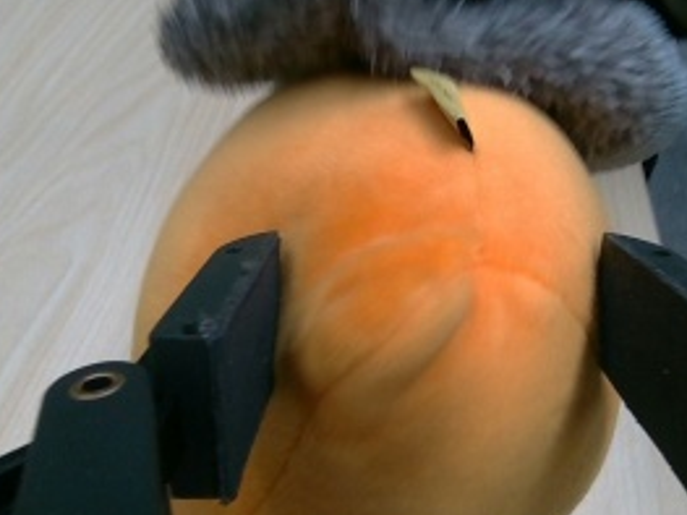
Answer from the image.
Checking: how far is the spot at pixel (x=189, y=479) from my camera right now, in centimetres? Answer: I'd say 7.2cm.
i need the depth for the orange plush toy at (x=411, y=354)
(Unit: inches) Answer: Roughly 3.0in from the viewpoint.
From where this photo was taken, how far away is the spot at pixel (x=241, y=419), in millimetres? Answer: Its depth is about 76mm.
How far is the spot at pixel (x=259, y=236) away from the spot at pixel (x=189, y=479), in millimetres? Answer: I get 38mm.
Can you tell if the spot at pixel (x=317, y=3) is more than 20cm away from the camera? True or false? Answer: False
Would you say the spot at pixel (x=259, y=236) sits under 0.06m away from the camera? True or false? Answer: False
